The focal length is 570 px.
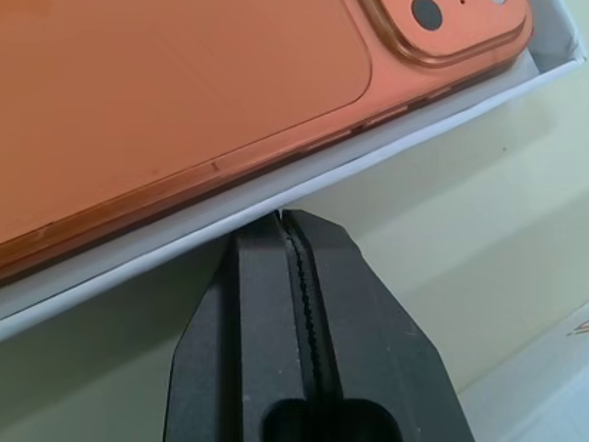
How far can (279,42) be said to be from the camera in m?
0.090

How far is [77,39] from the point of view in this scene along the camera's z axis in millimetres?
78

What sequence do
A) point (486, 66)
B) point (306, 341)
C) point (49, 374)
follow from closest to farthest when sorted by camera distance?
point (306, 341) < point (49, 374) < point (486, 66)

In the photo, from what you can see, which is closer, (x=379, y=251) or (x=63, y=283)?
(x=63, y=283)

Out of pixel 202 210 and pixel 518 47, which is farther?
pixel 518 47

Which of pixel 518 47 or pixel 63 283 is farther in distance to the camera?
pixel 518 47

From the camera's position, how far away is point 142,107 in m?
0.078

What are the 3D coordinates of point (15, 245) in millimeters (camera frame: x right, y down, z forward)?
(-38, 3, 73)

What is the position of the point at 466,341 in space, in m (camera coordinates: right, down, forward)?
(0.034, 0.024, 0.117)

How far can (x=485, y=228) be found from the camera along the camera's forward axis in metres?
0.128

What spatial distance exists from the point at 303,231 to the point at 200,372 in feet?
0.100

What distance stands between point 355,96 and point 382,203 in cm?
3.1

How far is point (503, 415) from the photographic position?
0.112m

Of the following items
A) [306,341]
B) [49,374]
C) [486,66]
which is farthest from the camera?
[486,66]

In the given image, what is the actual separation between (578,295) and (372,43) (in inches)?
3.03

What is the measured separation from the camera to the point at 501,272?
126 millimetres

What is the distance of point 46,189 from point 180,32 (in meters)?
0.032

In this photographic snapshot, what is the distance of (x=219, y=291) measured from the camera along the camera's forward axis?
0.077 m

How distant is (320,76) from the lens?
3.60 inches

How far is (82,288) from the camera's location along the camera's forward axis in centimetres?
7.2

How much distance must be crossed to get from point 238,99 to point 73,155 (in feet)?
0.085

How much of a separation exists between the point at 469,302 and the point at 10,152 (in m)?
0.092

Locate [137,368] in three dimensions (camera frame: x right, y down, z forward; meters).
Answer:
(-0.026, 0.024, 0.091)
